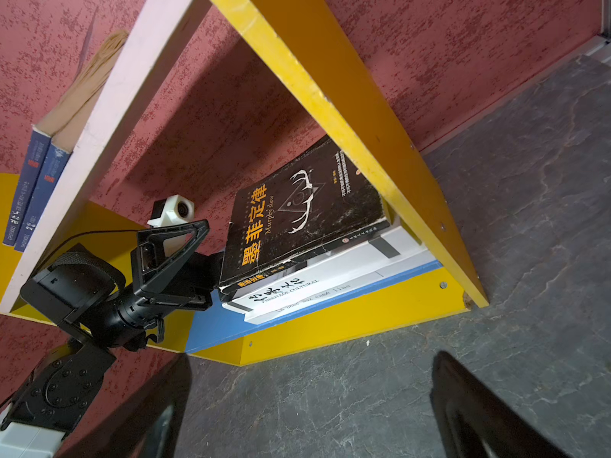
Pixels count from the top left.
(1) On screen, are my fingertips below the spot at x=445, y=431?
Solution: no
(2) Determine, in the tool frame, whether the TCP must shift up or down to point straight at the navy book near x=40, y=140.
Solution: up
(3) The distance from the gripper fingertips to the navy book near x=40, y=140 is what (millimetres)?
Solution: 193 millimeters
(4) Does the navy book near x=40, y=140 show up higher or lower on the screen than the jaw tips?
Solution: higher
